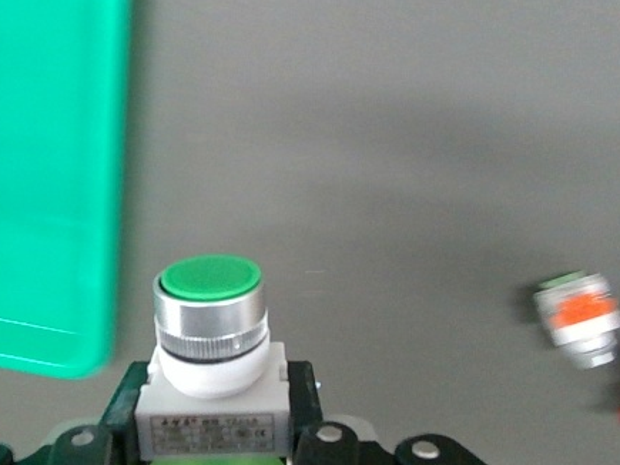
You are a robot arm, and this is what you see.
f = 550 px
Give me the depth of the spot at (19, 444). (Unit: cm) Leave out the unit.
49.9

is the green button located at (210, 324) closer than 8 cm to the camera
No.

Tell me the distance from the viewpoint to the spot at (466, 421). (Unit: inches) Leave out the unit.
18.7

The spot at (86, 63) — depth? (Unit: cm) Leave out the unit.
34.8

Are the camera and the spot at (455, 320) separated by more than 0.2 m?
Yes.

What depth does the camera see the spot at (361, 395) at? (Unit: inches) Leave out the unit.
18.3

